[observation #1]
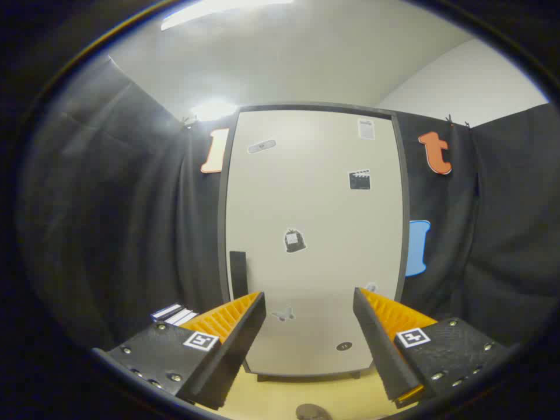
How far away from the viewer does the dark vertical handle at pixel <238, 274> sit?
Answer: 13.0 in
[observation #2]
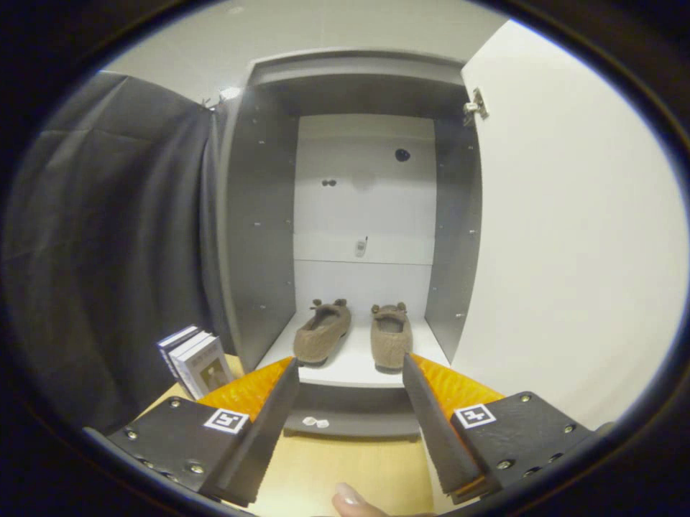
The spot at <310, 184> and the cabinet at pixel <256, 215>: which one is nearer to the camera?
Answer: the cabinet at pixel <256, 215>
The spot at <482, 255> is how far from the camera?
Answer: 11.5 in
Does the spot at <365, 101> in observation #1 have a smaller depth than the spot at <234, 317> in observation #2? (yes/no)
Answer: no
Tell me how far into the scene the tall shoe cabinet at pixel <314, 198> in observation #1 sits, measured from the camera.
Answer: 13.8 in
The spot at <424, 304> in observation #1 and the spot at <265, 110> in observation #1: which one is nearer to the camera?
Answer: the spot at <265, 110> in observation #1
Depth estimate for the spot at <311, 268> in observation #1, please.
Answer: 13.4 in
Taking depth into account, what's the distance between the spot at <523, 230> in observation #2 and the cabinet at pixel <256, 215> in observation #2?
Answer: 15.3 in
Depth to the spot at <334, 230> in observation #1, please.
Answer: 13.4 in
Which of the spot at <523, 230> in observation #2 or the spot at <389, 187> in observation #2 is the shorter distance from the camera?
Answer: the spot at <523, 230> in observation #2
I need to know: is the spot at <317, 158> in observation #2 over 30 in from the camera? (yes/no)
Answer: no
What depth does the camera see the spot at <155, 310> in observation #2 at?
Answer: 27.1 in
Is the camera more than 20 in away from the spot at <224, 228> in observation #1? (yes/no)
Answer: no
